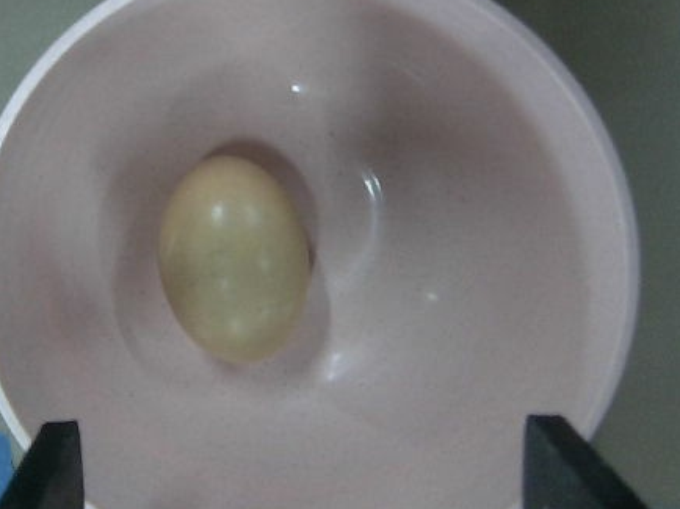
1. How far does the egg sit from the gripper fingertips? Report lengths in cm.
about 5.3 centimeters
